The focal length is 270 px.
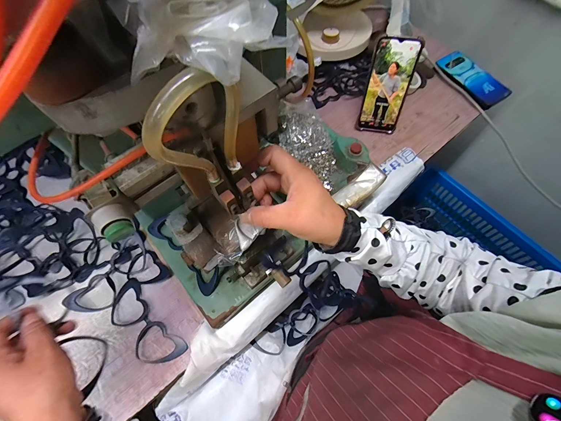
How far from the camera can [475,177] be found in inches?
43.69

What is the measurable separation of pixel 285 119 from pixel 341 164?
0.124 metres

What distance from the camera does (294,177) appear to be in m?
0.255

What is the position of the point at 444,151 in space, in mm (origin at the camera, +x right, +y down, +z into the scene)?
(661, -240, 1099)

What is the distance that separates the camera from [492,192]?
3.647 ft

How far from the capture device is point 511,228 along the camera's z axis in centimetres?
82.2

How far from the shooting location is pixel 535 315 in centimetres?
21.1

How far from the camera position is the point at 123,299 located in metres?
0.443

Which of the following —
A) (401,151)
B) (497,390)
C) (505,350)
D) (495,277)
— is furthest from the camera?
(401,151)

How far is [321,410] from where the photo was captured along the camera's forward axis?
25.1cm

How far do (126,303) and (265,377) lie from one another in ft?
0.881

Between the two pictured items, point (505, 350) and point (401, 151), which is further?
point (401, 151)

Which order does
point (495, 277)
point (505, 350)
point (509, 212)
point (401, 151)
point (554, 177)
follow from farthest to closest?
point (509, 212) > point (554, 177) > point (401, 151) > point (495, 277) > point (505, 350)

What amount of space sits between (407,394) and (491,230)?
865mm

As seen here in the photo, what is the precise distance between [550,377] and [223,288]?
351 mm

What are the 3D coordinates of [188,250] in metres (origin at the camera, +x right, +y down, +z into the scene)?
(-0.098, 0.043, 0.288)

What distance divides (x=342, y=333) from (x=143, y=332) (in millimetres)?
304

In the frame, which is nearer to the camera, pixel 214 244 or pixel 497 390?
pixel 497 390

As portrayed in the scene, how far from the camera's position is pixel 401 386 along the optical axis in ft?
0.769

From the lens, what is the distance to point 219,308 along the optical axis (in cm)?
39.7

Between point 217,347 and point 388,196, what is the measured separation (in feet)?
1.301

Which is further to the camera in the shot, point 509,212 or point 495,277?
point 509,212

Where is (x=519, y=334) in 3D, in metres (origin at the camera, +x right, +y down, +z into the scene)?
(0.186, 0.097, 0.211)
